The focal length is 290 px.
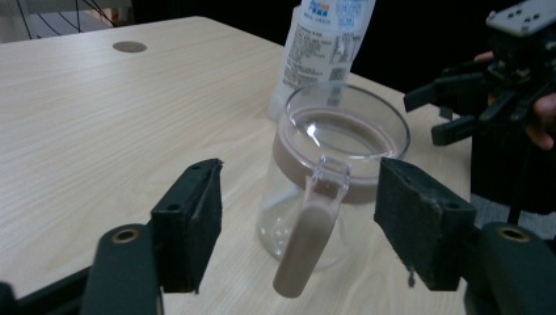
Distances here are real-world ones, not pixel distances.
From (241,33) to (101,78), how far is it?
336 millimetres

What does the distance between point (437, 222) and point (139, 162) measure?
0.828ft

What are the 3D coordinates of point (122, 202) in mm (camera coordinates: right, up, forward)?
(-122, -35, 222)

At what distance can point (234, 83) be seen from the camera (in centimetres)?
41.8

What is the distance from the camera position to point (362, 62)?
973mm

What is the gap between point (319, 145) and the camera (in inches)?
5.81

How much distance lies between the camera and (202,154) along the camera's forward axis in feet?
0.933

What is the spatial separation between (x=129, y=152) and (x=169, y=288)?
227 mm

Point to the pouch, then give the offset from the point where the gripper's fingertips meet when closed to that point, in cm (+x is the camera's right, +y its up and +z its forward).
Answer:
[324, 50], offset (3.6, 11.3, 16.7)

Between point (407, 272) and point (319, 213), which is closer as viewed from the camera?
point (319, 213)

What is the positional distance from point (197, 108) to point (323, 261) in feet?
0.776

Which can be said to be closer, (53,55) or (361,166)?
(361,166)

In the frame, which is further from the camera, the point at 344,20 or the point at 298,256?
the point at 344,20

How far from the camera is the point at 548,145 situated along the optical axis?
0.302 m

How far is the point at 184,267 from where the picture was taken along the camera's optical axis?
0.230ft

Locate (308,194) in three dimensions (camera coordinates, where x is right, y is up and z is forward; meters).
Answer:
(0.015, -0.018, 0.141)

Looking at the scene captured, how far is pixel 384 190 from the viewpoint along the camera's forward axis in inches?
3.71

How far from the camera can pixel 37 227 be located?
0.193m
